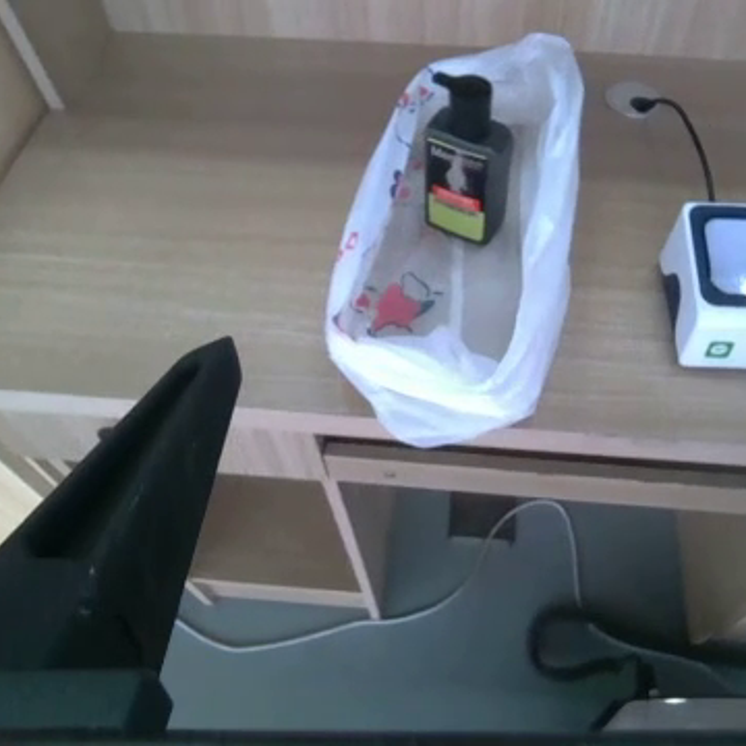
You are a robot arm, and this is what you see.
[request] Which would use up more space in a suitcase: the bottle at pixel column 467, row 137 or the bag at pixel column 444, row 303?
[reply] the bag
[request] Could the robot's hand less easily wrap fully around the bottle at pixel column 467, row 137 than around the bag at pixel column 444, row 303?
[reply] no
